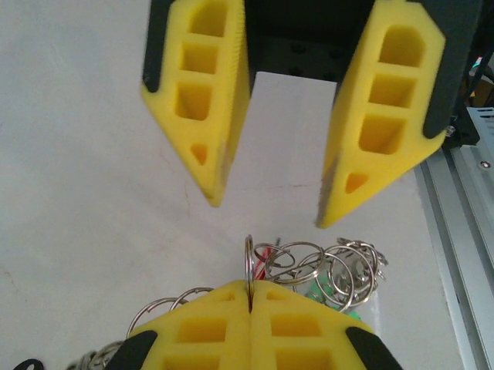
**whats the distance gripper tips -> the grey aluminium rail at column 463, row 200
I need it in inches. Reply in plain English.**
Close to 11.5 inches.

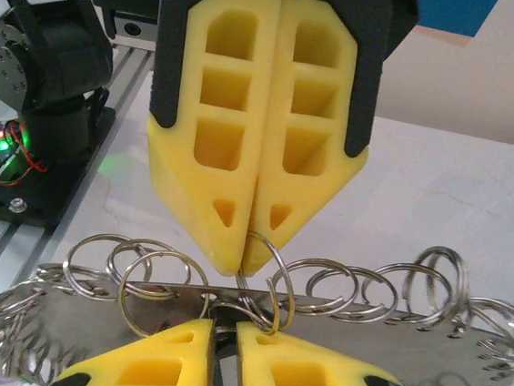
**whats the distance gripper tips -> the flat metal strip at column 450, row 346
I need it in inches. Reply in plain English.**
Close to 3.0 inches.

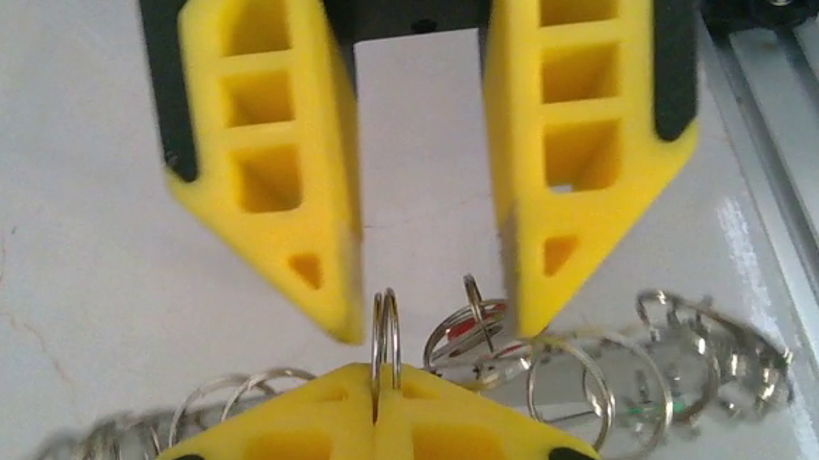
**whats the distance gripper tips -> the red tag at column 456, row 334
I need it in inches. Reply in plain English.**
Close to 7.3 inches.

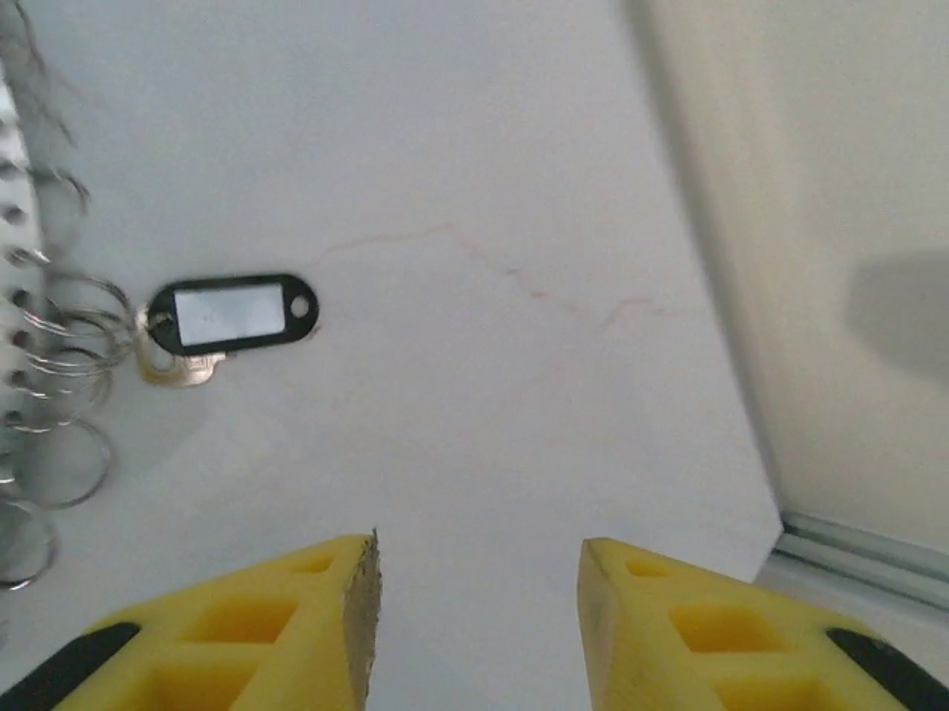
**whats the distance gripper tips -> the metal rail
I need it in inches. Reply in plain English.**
Close to 17.4 inches.

